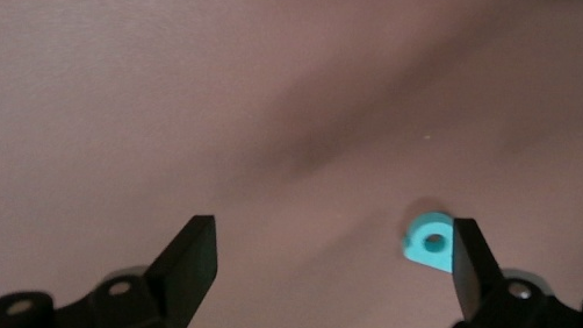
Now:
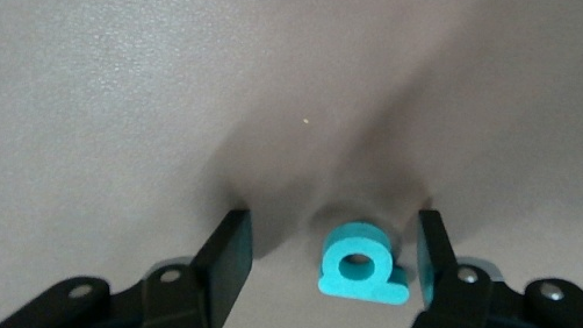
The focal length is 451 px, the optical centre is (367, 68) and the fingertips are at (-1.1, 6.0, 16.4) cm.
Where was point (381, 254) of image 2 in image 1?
[452, 236]
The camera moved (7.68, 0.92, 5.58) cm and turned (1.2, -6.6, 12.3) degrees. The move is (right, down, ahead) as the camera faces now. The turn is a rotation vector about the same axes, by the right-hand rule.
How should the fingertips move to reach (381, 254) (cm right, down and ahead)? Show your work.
Same point in image 1: (452, 236)
Lens distortion: small
With the camera's turn undone = (452, 236) rotated by (-1.2, 6.6, -12.3) degrees = (545, 224)
Parallax in x = 545 − 381 = 164 px
Pixels from centre = 545 − 367 = 178 px
Depth = (focal length × move right − pixels from centre × move ahead) / parallax = (451 × 7.68 − 178 × 5.58) / 164 = (3463.68 − 993.24) / 164 = 2470.44 / 164 = 15.1 cm
Right of the camera = (x − centre x) × depth / focal length = (381 − 367) × 15.1 / 451 = 0.5 cm
Down from the camera = (y − centre y) × depth / focal length = (254 − 68) × 15.1 / 451 = 6.2 cm
Offset = (right, down, depth) − fingertips = (0.5, 6.2, 15.1) − (-1.1, 6.0, 16.4) = (1.6, 0.2, -1.3) cm
Would closing now pinch that exact spot? yes
